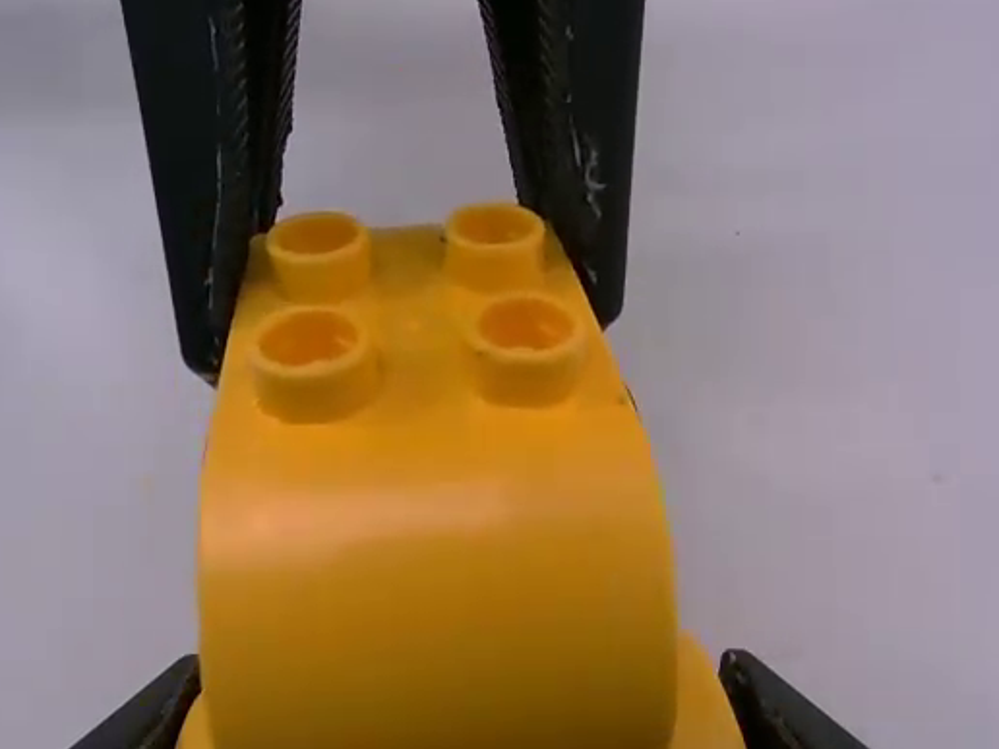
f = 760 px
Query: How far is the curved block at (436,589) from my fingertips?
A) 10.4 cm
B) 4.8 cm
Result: B
